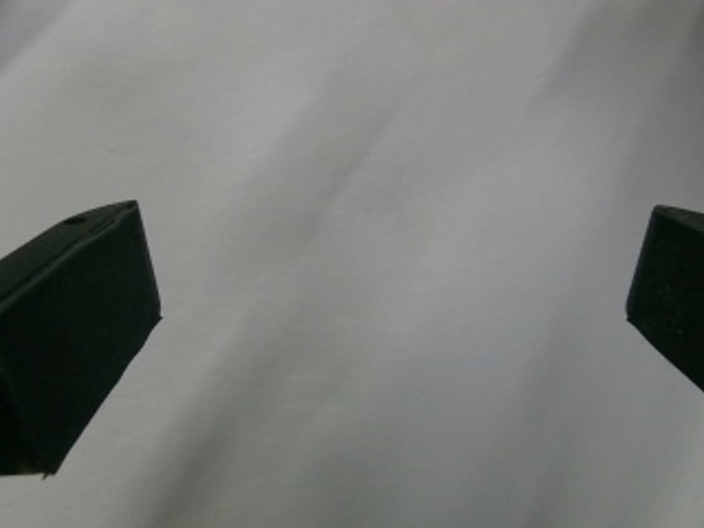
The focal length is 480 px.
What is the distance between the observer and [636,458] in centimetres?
15.5

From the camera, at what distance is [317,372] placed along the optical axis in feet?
0.50

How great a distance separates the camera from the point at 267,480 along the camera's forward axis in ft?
0.47

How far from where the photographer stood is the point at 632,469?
154mm

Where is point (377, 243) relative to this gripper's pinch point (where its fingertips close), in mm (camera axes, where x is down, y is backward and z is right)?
(-3, -56, 1)

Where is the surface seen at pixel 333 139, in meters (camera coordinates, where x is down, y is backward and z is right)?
(-0.044, -0.171, -0.007)

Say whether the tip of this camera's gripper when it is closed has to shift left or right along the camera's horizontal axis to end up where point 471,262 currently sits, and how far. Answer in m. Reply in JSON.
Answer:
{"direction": "right", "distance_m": 0.034}

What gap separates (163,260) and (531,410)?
0.13m

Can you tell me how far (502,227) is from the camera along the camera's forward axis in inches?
6.66

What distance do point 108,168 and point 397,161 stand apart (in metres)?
0.10

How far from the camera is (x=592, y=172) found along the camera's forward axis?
179mm

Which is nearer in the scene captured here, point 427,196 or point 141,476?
point 141,476

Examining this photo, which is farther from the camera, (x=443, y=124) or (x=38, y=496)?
(x=443, y=124)

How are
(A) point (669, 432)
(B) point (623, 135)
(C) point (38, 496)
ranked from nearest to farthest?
(C) point (38, 496)
(A) point (669, 432)
(B) point (623, 135)

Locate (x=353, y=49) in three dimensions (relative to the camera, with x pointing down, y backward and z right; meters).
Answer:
(-0.081, -0.180, 0.001)

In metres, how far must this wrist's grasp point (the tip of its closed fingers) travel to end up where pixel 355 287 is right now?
0.05

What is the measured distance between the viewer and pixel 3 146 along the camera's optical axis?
158mm

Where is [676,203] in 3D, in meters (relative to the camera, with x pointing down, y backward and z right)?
(-0.023, -0.180, 0.126)

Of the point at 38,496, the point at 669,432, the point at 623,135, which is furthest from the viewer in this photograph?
the point at 623,135

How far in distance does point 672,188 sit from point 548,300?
7.2 cm

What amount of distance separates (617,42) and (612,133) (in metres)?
0.04

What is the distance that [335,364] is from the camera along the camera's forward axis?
0.15m

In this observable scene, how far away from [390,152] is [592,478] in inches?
5.06

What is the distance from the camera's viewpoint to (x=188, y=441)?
142 millimetres

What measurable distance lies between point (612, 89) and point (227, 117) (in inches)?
5.98

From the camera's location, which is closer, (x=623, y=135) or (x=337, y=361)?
(x=337, y=361)

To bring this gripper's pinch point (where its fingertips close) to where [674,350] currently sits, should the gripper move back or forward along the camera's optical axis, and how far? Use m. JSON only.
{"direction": "back", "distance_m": 0.028}
